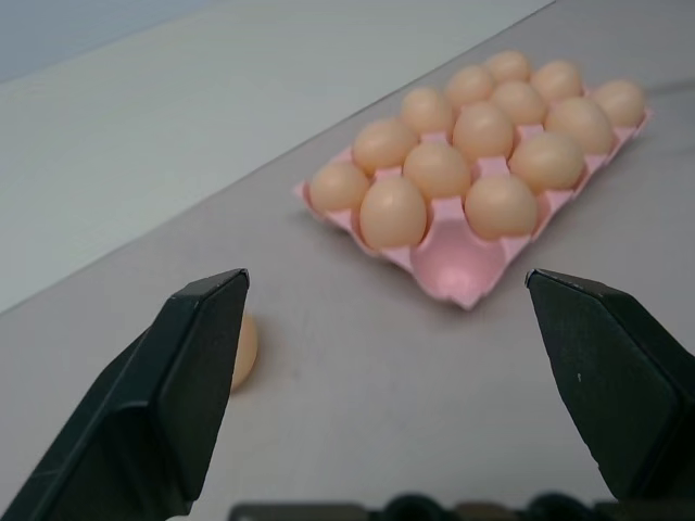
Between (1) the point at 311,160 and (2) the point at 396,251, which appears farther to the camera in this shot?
(1) the point at 311,160

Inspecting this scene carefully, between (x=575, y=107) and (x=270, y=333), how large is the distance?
228 mm

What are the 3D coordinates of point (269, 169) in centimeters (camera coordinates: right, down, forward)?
(-5.9, -7.1, 32.5)

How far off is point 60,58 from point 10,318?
0.423 meters

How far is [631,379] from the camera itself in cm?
6.8

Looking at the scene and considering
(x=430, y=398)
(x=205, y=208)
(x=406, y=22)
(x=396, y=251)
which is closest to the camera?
(x=430, y=398)

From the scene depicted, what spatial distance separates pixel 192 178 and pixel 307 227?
11.2 cm

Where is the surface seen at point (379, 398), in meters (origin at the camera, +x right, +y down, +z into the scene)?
(0.014, 0.062, 0.195)

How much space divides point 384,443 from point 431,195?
133 mm

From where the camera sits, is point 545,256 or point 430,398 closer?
point 430,398

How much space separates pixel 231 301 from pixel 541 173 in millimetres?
207

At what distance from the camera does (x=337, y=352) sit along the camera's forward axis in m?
0.214

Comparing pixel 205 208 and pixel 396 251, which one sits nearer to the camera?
pixel 396 251

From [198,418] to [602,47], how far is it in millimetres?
497

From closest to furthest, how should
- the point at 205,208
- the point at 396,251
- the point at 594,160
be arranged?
the point at 396,251 < the point at 594,160 < the point at 205,208

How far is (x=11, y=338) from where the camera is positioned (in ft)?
0.781

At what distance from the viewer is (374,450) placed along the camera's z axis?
180mm

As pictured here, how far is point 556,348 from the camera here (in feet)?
0.302

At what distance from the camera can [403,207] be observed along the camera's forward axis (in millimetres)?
230

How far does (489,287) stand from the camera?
213mm

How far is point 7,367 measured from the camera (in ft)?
0.737

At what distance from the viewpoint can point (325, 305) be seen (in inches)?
9.21

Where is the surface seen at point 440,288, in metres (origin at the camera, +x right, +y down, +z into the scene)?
(0.047, 0.013, 0.218)
